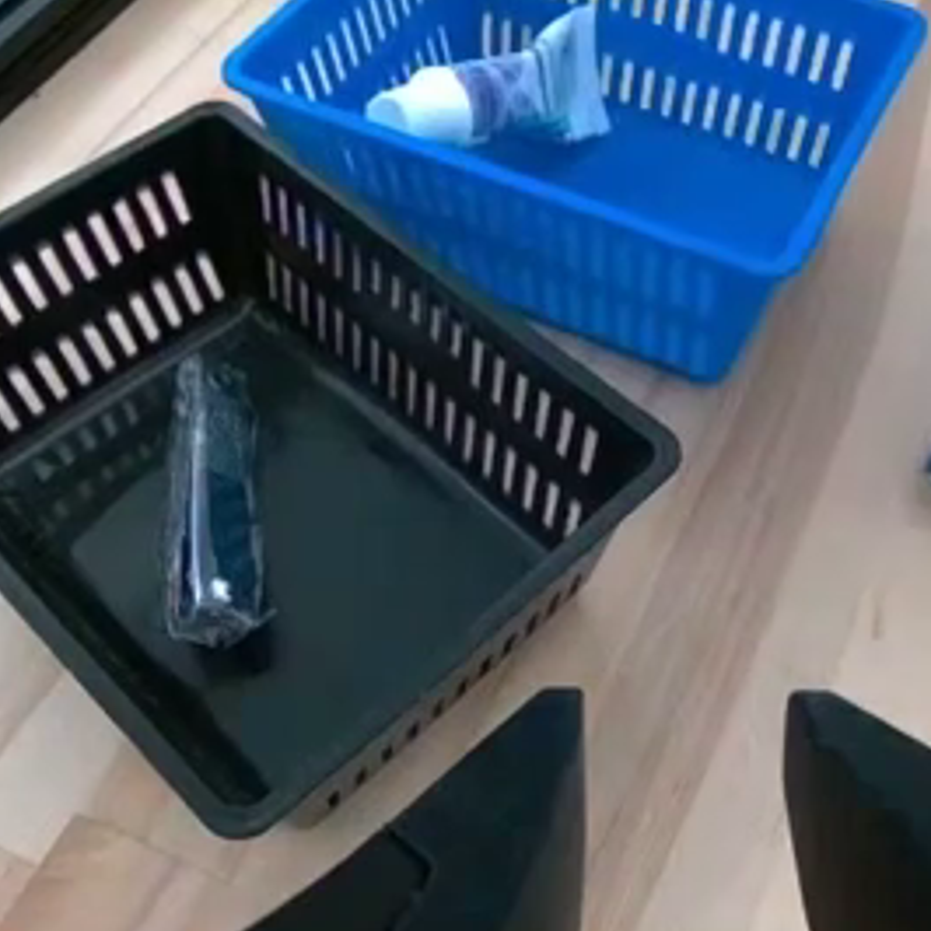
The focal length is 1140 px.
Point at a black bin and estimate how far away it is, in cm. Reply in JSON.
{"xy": [456, 456], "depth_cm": 28.3}
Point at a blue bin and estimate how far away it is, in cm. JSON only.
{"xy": [635, 232], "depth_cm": 25.8}
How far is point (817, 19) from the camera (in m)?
0.317
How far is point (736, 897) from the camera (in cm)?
23.4
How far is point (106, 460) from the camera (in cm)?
28.3
